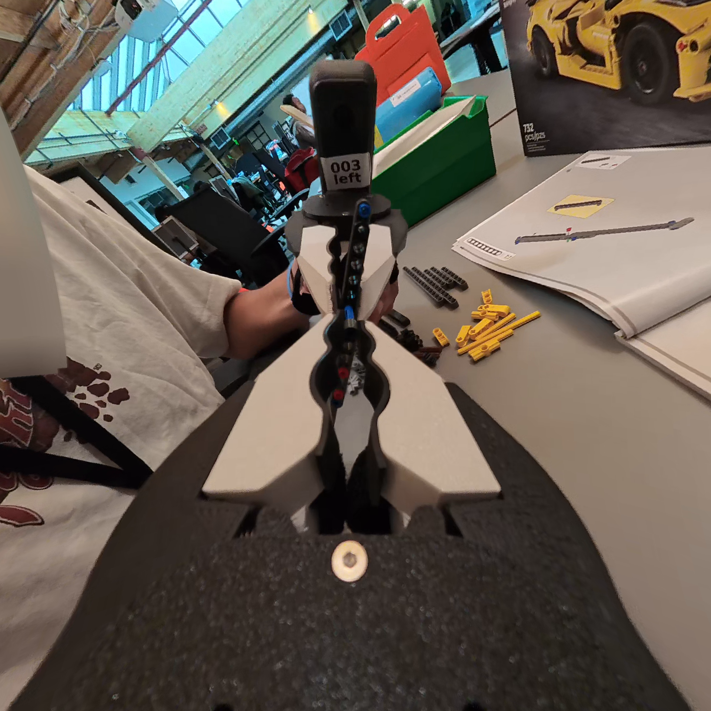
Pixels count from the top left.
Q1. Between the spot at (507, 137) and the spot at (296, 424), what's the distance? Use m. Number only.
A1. 0.688

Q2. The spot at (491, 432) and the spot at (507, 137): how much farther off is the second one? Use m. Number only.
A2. 0.465

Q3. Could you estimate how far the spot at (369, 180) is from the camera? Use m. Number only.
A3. 0.255

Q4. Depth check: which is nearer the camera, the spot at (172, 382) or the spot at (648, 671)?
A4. spot at (648, 671)

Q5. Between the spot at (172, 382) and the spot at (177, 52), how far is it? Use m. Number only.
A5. 7.371

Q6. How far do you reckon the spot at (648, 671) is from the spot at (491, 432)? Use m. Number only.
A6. 0.044

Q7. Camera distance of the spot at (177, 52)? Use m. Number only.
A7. 4.937

